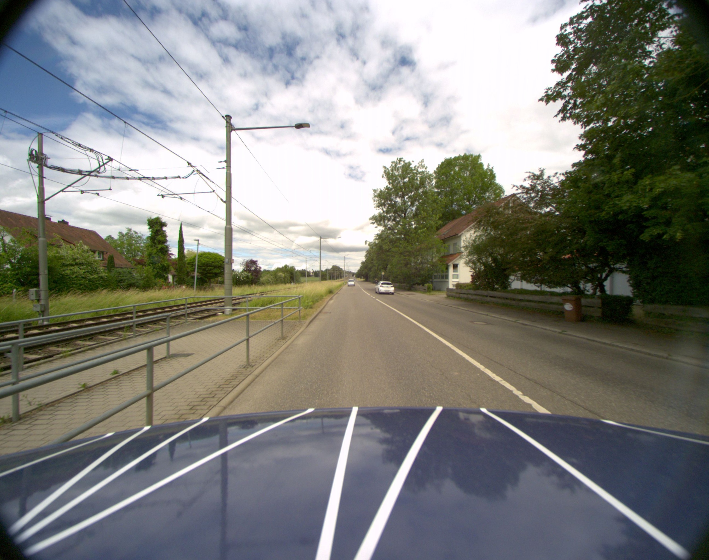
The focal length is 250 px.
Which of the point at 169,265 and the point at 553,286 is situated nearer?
the point at 553,286

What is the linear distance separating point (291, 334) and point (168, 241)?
2949 cm

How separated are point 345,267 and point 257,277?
2909 centimetres

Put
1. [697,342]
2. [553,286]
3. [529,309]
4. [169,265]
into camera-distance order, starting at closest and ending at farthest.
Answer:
[697,342], [553,286], [529,309], [169,265]

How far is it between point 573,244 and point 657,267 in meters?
2.50

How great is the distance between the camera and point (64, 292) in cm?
1811

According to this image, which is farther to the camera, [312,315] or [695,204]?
[312,315]

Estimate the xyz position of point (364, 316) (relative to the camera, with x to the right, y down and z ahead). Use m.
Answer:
(0.40, 1.56, 11.63)

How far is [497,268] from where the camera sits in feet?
47.2

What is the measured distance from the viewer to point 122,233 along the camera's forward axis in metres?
45.0

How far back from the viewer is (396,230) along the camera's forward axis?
3598 cm

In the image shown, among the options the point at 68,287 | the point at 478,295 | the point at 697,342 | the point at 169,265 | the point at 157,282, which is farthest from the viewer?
the point at 169,265

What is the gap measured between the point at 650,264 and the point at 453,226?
3415cm

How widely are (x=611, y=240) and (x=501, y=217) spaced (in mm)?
4967

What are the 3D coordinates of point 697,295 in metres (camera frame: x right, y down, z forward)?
(8.34, 0.31, 6.08)

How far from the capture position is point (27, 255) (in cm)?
1619

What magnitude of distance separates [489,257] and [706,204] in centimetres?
858

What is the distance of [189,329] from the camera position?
8.33 meters

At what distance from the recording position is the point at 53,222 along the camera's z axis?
95.5 ft

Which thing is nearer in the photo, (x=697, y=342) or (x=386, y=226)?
(x=697, y=342)

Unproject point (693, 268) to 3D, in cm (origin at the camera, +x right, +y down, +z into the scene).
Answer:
(804, -34, 593)

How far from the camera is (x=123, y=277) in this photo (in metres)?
23.0

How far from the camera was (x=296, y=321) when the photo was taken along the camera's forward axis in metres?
10.1
